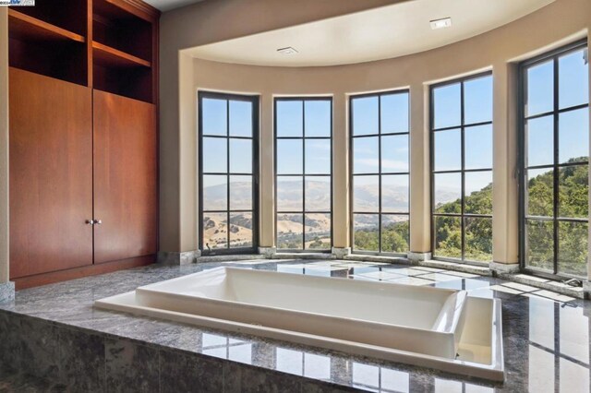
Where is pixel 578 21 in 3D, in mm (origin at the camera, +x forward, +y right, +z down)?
(2252, 1679, -1038)

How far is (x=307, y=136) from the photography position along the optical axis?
3.74 meters

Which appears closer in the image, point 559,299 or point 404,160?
point 559,299

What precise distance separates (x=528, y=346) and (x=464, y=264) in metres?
1.66

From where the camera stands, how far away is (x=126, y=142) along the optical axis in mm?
2998

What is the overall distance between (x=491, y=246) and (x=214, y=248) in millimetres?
2381

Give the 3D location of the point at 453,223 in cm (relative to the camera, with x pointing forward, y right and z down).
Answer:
(321, 134, 23)

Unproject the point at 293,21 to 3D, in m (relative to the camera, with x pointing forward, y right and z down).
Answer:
(2.82, -0.02, -1.30)

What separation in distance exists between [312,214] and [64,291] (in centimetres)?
217

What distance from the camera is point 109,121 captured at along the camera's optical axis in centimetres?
286

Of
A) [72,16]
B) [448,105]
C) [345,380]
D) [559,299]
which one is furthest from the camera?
[448,105]

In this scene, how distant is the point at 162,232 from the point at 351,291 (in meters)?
1.81

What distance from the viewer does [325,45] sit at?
3.16 m

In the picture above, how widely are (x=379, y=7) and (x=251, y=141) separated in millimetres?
1714

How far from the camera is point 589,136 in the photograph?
220 centimetres

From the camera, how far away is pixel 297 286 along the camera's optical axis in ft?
8.41

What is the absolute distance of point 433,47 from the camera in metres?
3.20

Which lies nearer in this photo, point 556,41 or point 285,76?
point 556,41

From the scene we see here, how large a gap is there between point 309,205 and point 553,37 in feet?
7.51

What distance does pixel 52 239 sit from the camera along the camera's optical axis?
2.47 m

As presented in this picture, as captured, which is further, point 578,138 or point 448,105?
point 448,105

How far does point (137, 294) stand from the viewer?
210cm

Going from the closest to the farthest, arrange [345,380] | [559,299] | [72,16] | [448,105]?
[345,380], [559,299], [72,16], [448,105]
